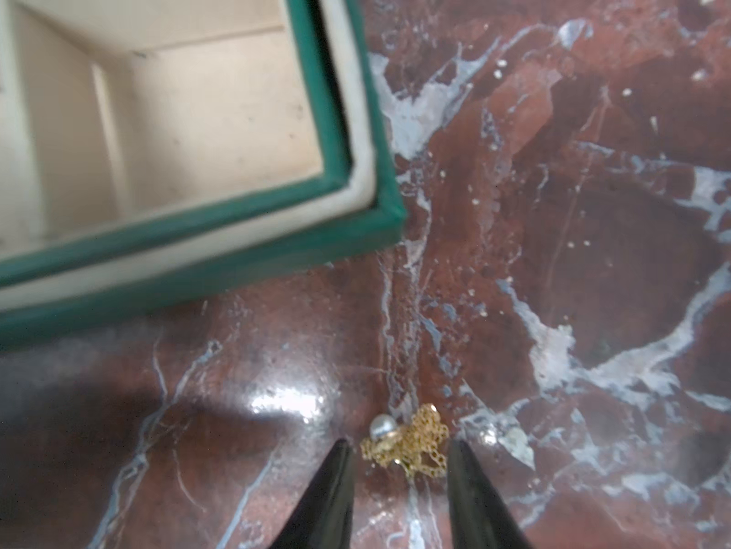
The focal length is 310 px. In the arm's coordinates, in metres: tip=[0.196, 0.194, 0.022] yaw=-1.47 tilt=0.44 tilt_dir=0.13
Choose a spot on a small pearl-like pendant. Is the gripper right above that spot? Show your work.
Small pearl-like pendant: pixel (382, 426)
Where the gripper would land: (402, 423)
Gap right in the picture: about -0.007 m
Gap up in the picture: about 0.000 m
Picture right, in the arm's axes = (cos(yaw), sin(yaw)) = (cos(-1.47), sin(-1.47)) = (0.101, -0.995)
Picture up, in the arm's axes = (-sin(yaw), cos(yaw)) = (0.995, 0.101)
Move = gap right * picture right + gap up * picture up = -0.007 * (0.101, -0.995) + 0.000 * (0.995, 0.101) = (-0.001, 0.007) m
Goal = tip + move = (0.196, 0.194) + (-0.001, 0.007) = (0.195, 0.201) m
Distance to move = sqrt((-0.001)^2 + 0.007^2) = 0.007 m
Lined up (within 0.02 m)? 0.007 < 0.02, so yes
